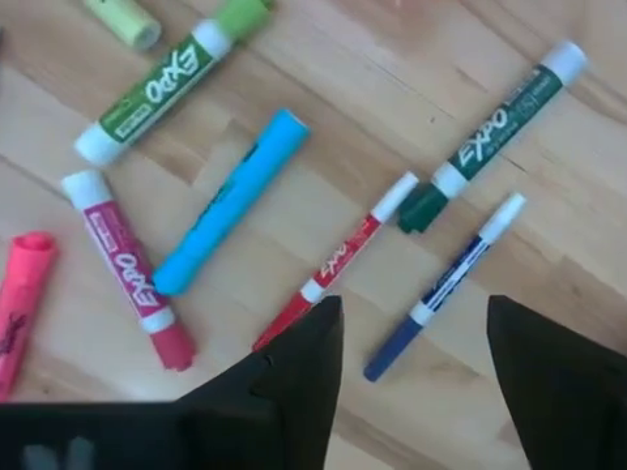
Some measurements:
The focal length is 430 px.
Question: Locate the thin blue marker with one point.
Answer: 446,287

